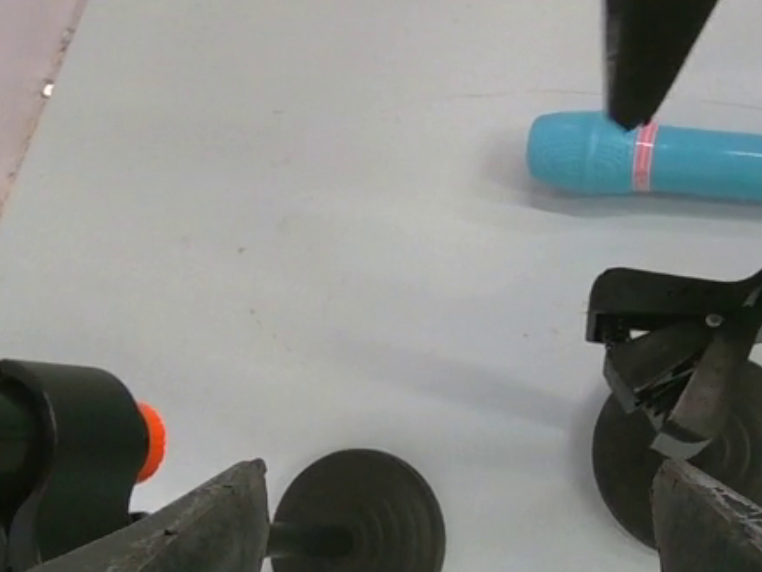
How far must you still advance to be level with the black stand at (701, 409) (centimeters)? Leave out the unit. 3.4
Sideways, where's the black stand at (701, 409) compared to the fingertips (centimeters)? 5.9 to the right
